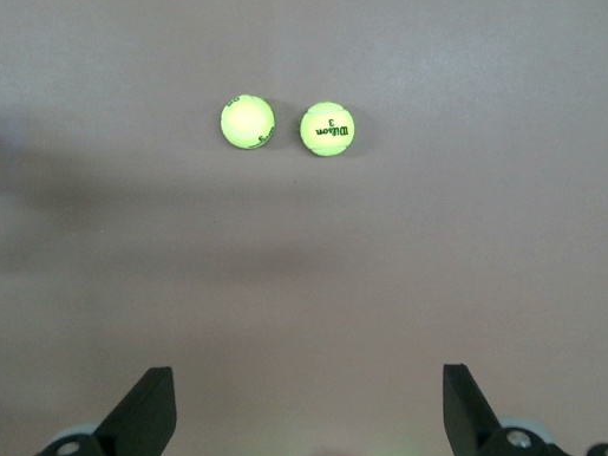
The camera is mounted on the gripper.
Give me the depth of the tennis ball @ (327, 125).
It's 0.557m away.
From this photo, how wide is the tennis ball @ (327, 125)?
It measures about 0.066m.
